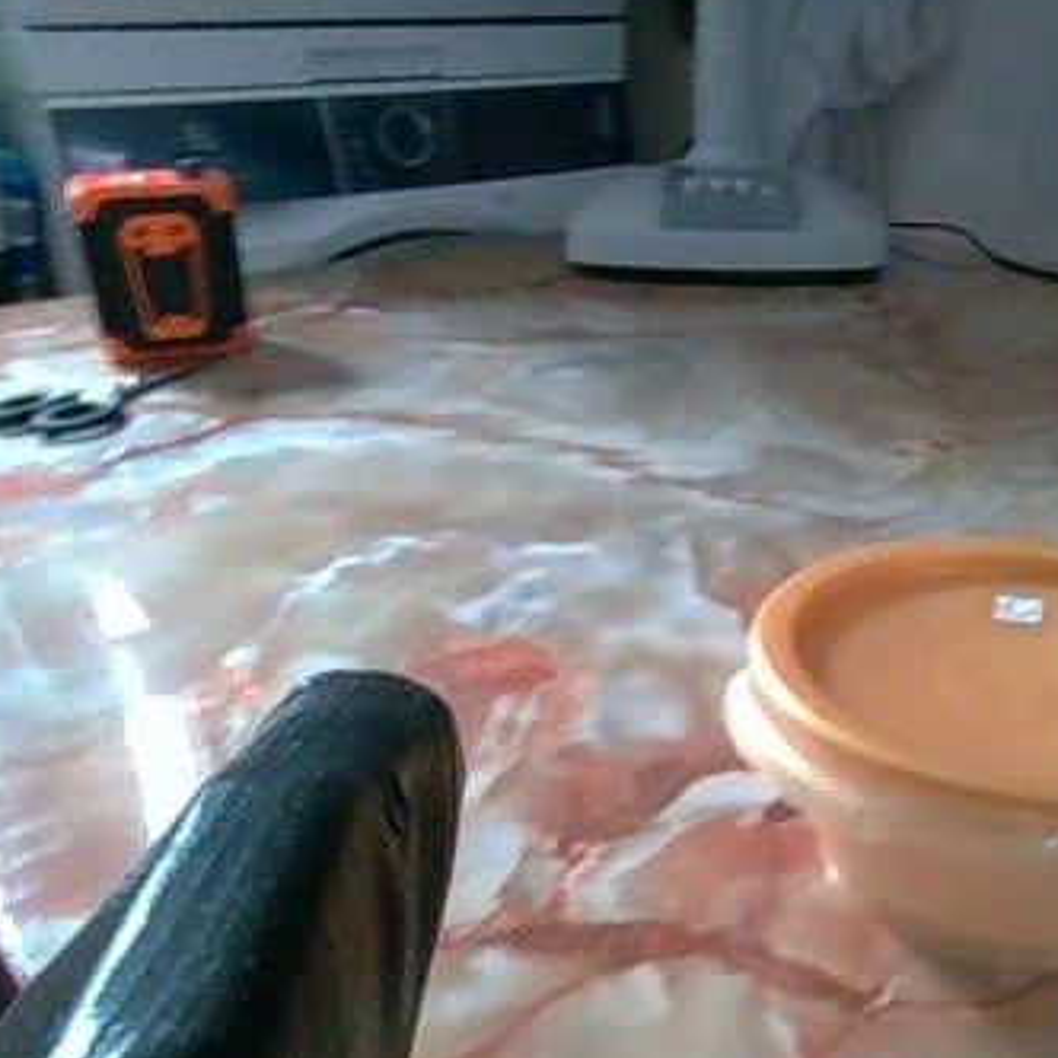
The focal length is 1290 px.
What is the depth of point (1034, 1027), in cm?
27.2
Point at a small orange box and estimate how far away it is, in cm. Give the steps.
Position in the image: (164, 256)
Endpoints: (91, 277), (236, 258)
Apparent span = √((236 − 91)² + (277 − 258)²) = 146 px
Real span ≈ 7.4 cm
Depth = focal length × real span / apparent span = 1290 × 7.4 / 146 = 65.4 cm
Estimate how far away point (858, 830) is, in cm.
26.8
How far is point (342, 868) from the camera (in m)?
0.076
